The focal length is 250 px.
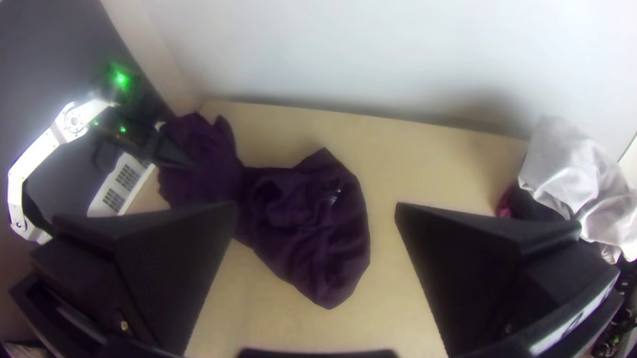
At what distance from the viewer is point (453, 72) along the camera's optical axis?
1.638 ft

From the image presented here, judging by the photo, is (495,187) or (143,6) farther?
(143,6)

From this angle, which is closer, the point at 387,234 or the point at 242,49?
the point at 387,234

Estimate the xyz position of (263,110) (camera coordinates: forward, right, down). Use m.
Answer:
(0.730, -0.167, -0.207)

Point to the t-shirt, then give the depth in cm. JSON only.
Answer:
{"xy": [312, 225], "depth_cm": 42.6}

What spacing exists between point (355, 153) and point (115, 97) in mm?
477

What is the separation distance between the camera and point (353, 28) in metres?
0.52

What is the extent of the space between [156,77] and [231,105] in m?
0.88

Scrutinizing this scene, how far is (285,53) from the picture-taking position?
67.8 cm

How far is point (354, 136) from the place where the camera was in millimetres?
570

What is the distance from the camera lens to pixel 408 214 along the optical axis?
0.324 feet

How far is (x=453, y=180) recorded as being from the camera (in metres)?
0.44

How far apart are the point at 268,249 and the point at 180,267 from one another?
37.9 cm

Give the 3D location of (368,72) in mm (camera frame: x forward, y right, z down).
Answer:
(617, 136, -283)

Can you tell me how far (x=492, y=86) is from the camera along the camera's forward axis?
0.47 m

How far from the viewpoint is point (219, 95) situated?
1.04m

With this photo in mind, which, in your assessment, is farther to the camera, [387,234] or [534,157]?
[387,234]

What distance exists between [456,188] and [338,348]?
35.2 centimetres
